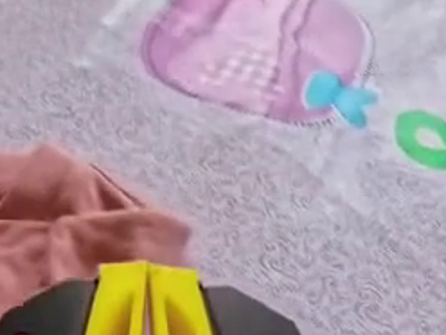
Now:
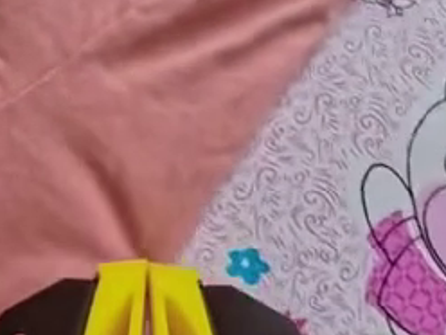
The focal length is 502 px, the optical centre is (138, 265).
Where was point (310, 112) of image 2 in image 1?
out of view
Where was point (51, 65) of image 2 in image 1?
out of view
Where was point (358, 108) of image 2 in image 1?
out of view
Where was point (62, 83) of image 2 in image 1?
out of view
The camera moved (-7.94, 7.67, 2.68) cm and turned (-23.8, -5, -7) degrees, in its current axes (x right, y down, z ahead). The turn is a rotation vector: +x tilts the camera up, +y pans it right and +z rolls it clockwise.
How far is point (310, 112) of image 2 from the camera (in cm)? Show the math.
Same point in image 1: out of view, so can't triangulate
Depth by eye ≈ 15.6 cm
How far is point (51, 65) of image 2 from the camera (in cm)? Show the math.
Same point in image 1: out of view, so can't triangulate
Depth by eye ≈ 15.9 cm
